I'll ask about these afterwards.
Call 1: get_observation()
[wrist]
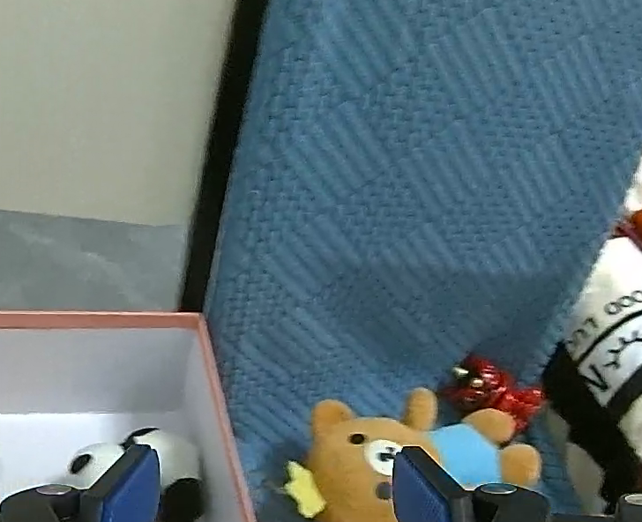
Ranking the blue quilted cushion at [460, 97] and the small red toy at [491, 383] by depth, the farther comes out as the small red toy.
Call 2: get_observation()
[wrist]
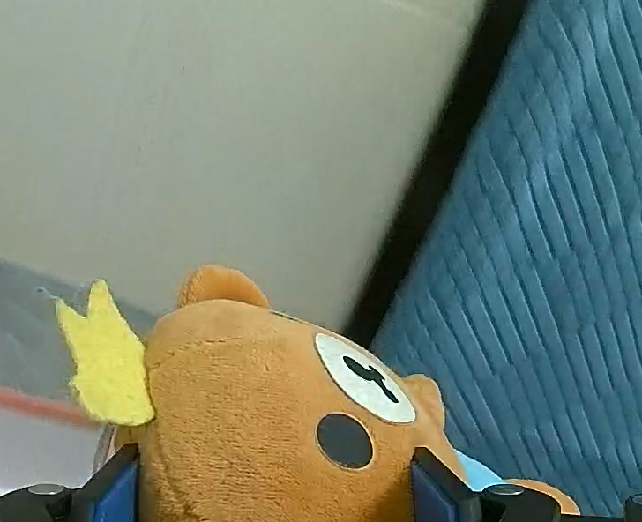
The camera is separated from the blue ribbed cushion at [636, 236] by 39.0cm.
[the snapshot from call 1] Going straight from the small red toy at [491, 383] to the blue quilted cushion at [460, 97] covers 30.3cm.
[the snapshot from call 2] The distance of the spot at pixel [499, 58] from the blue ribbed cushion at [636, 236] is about 14.2cm.
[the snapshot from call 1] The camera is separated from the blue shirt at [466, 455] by 56.7cm.
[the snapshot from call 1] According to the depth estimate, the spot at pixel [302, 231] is 51.6cm from the camera.
